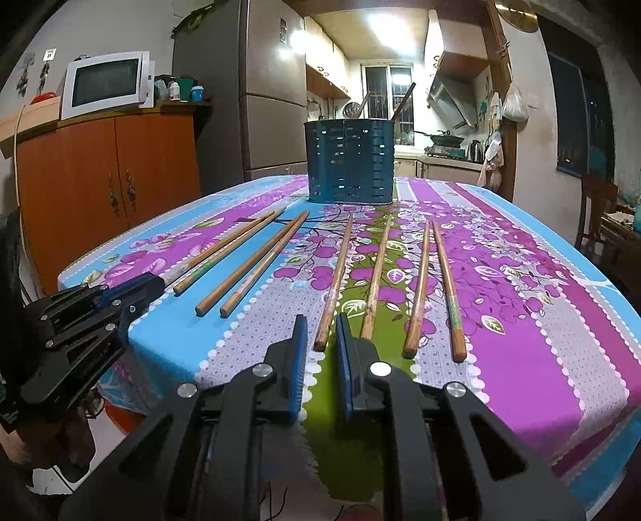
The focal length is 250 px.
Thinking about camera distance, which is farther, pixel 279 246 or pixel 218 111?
pixel 218 111

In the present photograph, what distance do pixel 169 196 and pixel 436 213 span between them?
97.9 centimetres

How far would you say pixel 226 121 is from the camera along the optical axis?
0.91 metres

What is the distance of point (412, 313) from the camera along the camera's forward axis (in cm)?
13.8

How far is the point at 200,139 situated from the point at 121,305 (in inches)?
46.51

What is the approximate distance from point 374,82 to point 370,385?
4.01 metres

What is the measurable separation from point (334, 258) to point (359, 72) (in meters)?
3.89

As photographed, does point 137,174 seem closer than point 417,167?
Yes

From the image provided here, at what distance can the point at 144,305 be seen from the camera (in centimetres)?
14.5

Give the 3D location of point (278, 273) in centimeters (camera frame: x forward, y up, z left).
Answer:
(19.4, -0.6, 3.4)

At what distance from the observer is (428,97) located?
2.47 meters

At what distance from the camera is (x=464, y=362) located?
0.332 ft

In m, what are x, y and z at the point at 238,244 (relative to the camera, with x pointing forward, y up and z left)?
(0.250, 0.022, 0.087)

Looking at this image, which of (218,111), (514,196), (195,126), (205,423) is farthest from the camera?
(514,196)

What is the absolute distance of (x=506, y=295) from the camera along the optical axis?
0.14m

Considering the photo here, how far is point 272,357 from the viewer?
0.279 ft

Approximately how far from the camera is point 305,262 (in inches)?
8.19

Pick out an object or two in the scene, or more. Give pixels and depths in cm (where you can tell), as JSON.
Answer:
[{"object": "fridge", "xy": [273, 100], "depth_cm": 97.0}, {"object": "orange cabinet", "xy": [108, 180]}, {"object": "microwave", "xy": [106, 84]}]
